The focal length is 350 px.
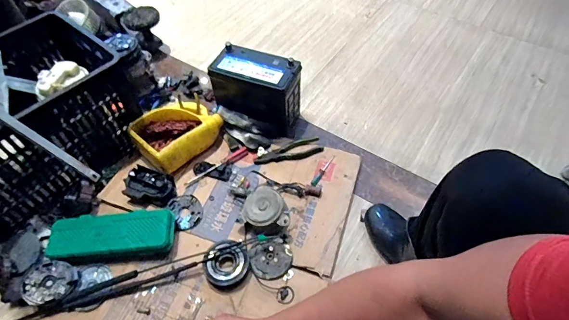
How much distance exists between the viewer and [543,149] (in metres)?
1.121

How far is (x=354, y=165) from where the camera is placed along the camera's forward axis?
959mm

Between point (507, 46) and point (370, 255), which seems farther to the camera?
point (507, 46)

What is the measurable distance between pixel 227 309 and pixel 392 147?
65.3 cm

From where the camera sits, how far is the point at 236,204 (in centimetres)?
90.8

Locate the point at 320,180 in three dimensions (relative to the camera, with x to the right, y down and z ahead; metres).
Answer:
(0.099, 0.057, 0.946)

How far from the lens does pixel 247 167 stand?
985 mm

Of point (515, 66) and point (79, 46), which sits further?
point (515, 66)

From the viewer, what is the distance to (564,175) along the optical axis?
0.962m

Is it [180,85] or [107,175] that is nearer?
[107,175]

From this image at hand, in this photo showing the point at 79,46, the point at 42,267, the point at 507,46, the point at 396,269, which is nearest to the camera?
the point at 396,269

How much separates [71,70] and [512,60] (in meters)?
1.459

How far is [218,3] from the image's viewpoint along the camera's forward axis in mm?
1492

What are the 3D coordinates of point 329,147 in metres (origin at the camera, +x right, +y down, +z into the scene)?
(0.130, -0.036, 1.014)

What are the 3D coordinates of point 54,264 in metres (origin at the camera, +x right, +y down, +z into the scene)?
(-0.529, 0.239, 0.795)

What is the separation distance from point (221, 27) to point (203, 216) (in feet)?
3.157

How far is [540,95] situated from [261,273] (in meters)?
1.171

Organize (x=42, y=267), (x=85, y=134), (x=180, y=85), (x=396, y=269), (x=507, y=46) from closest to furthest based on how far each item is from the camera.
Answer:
1. (x=396, y=269)
2. (x=42, y=267)
3. (x=85, y=134)
4. (x=180, y=85)
5. (x=507, y=46)

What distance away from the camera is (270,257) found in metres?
0.811

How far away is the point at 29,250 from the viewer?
0.838 meters

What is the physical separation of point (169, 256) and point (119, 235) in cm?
12.4

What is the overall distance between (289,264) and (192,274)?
22.7cm

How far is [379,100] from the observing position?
1.179m
